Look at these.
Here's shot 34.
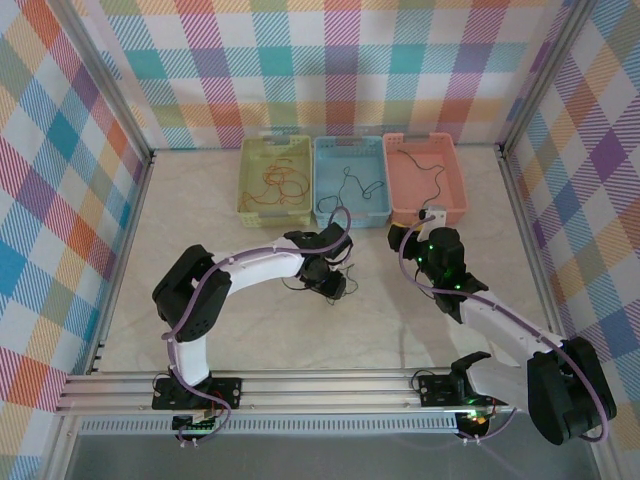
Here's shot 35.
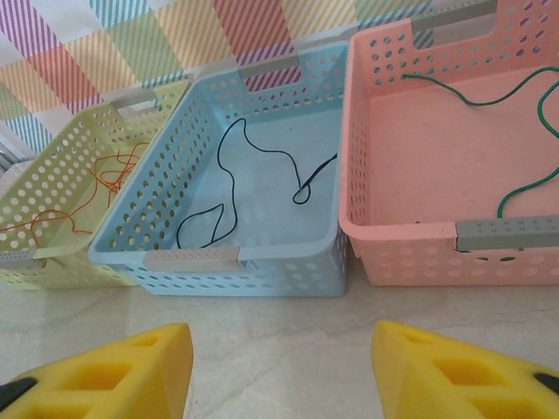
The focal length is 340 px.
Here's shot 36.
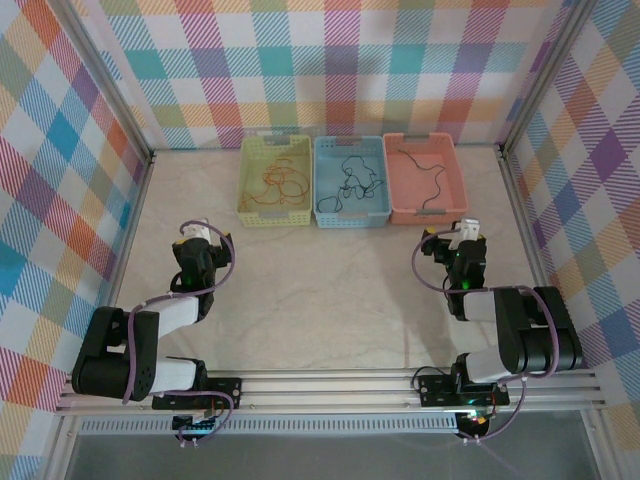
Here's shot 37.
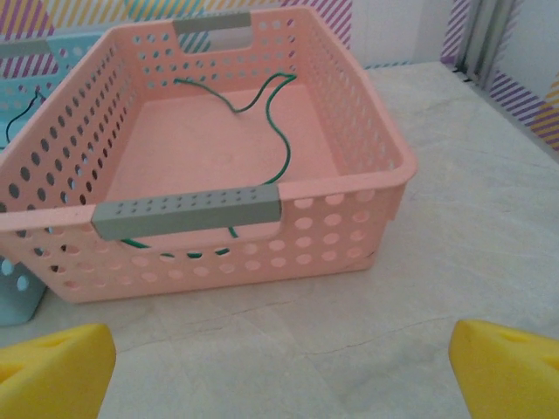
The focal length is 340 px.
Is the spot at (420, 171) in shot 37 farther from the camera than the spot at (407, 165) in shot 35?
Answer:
No.
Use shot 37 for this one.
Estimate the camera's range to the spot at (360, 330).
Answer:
7.3 inches.
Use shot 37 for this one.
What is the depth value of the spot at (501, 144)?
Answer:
11.7 inches.
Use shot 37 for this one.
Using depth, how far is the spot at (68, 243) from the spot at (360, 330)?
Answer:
6.1 inches.
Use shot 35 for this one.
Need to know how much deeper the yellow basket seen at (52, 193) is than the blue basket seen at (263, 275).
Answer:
8.5 inches.
